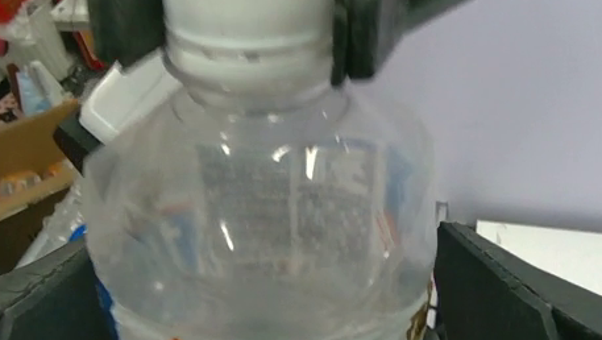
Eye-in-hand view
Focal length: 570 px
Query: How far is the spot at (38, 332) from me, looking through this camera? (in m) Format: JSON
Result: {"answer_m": 0.095}
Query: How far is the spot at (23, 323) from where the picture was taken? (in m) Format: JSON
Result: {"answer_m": 0.089}
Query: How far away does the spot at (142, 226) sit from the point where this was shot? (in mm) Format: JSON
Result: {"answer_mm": 94}
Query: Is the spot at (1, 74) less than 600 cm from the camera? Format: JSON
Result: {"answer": true}
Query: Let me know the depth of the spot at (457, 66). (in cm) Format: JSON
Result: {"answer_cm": 61.6}
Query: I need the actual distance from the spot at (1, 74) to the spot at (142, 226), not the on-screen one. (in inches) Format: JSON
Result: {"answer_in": 113.8}
